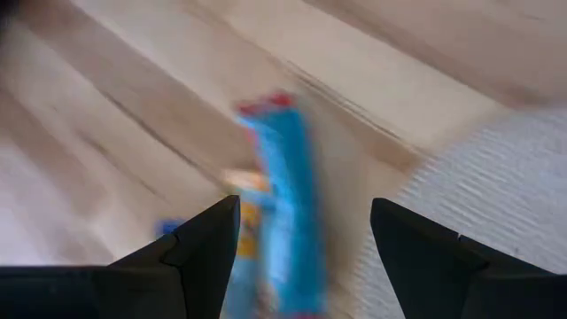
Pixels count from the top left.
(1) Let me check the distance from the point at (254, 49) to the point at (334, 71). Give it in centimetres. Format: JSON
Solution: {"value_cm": 5.3}
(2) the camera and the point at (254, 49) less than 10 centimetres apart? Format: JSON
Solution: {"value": false}
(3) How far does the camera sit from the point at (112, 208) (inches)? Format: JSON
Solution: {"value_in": 8.2}
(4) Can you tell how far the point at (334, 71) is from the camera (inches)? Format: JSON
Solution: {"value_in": 6.4}
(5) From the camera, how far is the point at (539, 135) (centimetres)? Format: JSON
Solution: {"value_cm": 13.1}
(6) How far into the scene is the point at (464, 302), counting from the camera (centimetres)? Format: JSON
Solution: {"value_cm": 6.1}
